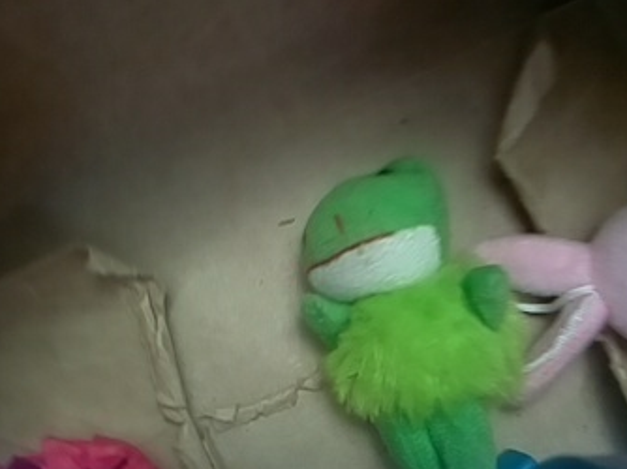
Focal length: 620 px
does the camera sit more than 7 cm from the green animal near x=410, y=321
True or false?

True

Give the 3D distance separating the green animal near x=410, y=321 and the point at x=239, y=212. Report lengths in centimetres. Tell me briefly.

Around 5.0 cm.

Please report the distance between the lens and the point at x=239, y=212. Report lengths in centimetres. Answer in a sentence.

It's about 14.9 cm away.

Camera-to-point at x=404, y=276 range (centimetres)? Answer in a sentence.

The point at x=404, y=276 sits about 12.8 cm away.

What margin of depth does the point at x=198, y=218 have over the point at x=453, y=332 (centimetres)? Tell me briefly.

2.4 cm, approximately.

